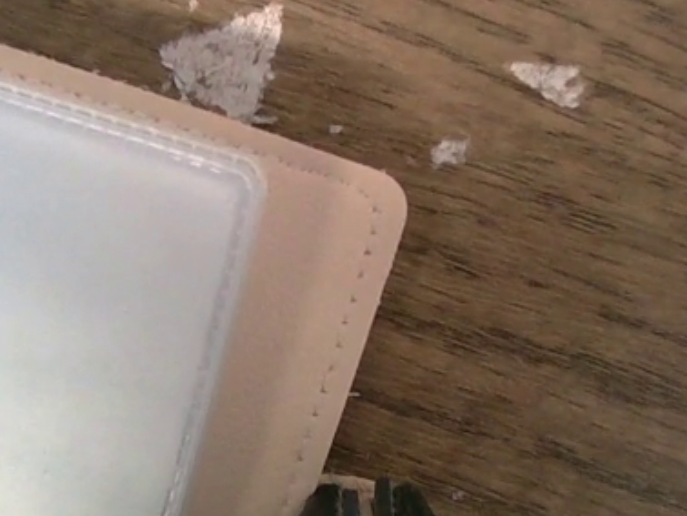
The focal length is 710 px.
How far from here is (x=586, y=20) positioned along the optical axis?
0.093m

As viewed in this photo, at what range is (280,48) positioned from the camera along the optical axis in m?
0.093

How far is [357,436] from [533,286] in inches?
1.25

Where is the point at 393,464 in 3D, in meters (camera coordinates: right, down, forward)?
(0.007, 0.029, 0.098)

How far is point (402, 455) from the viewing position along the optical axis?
3.85 inches

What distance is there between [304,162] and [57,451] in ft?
0.157

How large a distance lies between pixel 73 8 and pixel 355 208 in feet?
0.147

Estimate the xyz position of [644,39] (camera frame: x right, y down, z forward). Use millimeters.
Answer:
(40, -29, 93)

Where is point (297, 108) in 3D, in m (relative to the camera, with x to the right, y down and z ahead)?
(-0.006, -0.020, 0.094)

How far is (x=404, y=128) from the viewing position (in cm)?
9.4

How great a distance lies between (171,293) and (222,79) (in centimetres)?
2.9

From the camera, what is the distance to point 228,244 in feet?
0.288

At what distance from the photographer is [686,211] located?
0.095 m

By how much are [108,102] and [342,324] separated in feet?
0.134

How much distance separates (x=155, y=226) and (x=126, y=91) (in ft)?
0.062

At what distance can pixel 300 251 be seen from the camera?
0.089m

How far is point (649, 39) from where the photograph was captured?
0.093 metres

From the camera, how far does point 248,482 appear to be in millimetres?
92
